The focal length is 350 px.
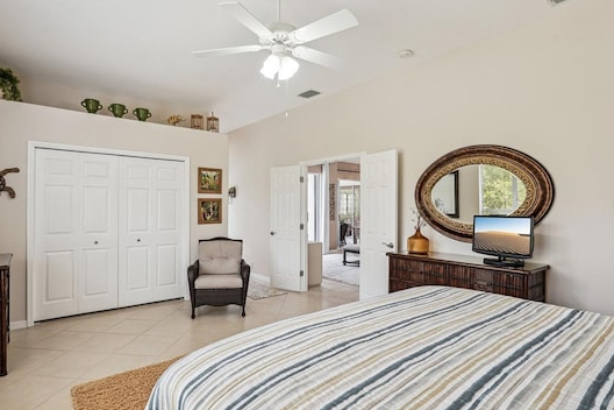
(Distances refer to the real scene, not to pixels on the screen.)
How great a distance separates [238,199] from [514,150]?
4.67 metres

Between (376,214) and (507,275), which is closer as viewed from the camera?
(507,275)

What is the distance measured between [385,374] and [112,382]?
223 cm

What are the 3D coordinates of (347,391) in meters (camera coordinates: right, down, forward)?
(0.12, 0.56, 1.08)

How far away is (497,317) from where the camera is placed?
186cm

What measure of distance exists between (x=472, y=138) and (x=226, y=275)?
126 inches

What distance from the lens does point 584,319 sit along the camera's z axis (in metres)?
1.88

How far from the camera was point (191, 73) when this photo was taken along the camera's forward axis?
405cm

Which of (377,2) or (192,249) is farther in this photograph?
(192,249)

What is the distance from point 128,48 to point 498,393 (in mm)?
3900

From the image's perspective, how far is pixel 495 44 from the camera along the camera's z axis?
3.58 meters

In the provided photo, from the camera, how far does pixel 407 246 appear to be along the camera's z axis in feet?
13.6

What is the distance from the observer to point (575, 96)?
3.14 meters

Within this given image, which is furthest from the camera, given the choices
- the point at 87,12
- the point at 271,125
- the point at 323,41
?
the point at 271,125

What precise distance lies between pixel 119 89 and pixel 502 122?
4.48 m

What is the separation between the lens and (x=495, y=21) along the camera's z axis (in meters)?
3.26

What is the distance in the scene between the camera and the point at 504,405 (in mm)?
1032

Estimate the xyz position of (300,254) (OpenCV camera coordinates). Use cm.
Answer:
(-11, 76, 543)

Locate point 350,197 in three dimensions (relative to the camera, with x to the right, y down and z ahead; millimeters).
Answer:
(1325, -233, 11099)

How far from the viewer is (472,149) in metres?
3.75

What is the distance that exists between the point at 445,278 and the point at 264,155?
3.79m

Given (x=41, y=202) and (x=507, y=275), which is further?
(x=41, y=202)

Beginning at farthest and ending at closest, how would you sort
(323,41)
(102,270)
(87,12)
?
(102,270) → (323,41) → (87,12)
